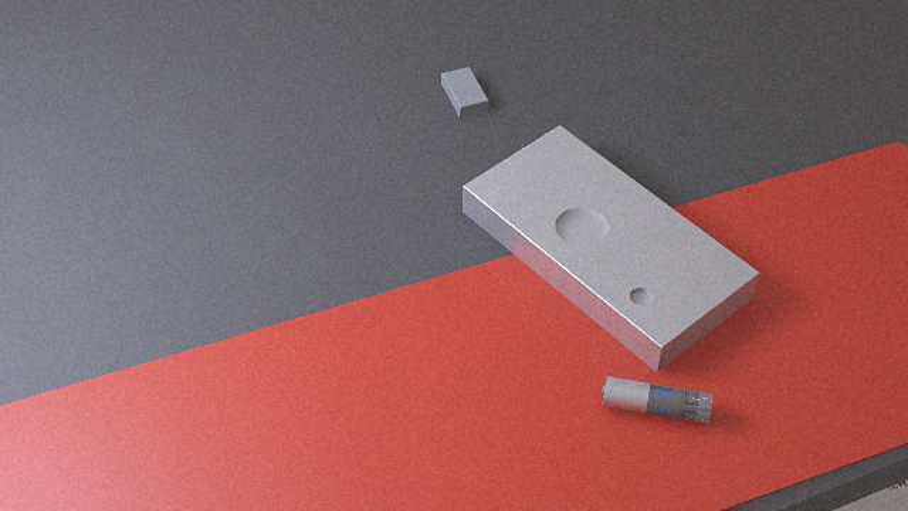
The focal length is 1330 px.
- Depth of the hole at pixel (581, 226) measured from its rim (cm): 0.4
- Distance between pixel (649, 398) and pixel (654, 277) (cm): 8.9
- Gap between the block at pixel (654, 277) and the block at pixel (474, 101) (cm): 6.5
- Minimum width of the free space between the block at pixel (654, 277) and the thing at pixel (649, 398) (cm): 1.8
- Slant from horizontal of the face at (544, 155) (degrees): 0
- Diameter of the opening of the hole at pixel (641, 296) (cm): 1.5
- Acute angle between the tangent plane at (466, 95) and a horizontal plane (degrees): 1
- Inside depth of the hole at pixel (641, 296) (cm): 0.4
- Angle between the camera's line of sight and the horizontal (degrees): 49
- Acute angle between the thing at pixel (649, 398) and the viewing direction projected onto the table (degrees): 79
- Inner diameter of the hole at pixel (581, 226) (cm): 3.5
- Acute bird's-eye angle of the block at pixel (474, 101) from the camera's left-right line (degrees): 70
